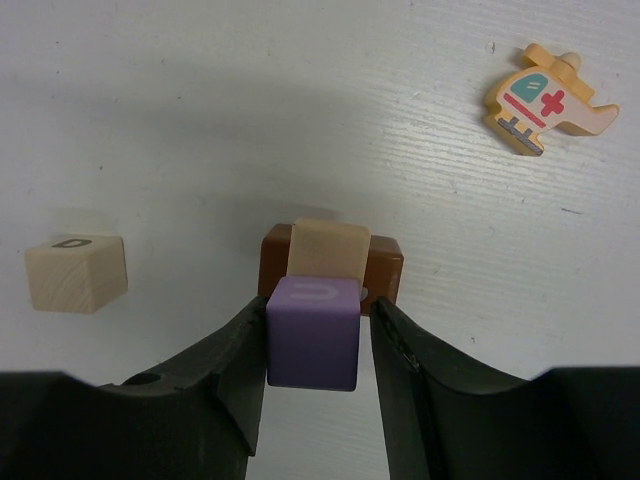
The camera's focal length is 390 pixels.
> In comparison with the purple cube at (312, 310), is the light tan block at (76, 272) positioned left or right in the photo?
left
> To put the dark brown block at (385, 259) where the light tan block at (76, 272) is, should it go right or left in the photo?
left
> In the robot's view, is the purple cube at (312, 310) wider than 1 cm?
yes
